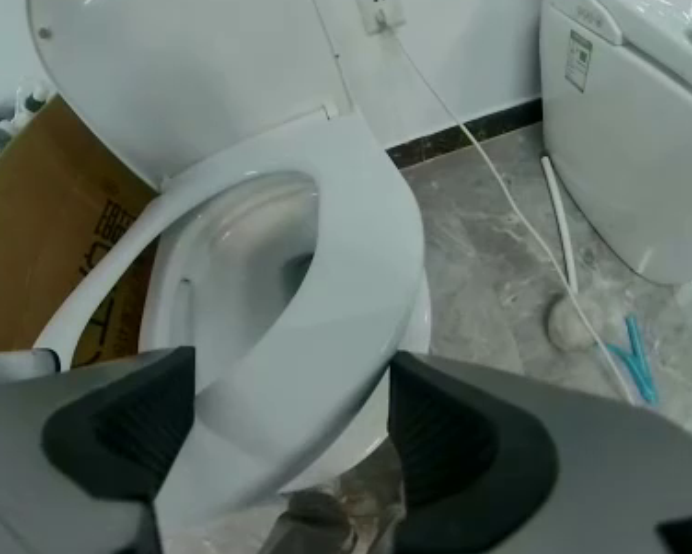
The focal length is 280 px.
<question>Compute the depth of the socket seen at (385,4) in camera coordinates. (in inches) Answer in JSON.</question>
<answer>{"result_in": 14.7}</answer>
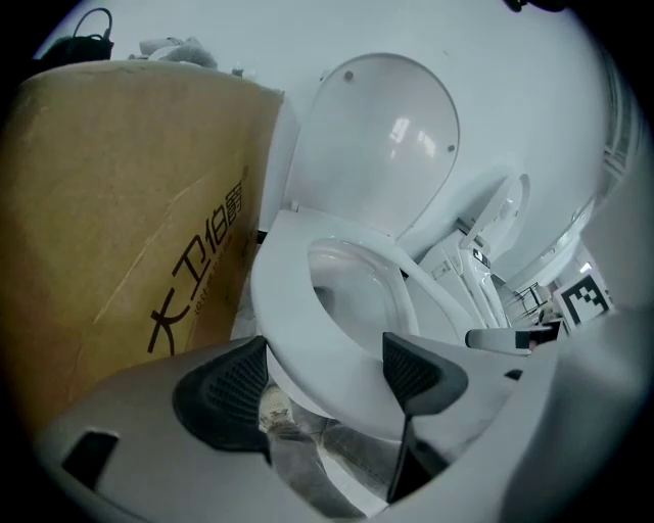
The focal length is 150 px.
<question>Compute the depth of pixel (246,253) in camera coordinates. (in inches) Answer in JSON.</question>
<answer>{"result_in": 21.2}</answer>
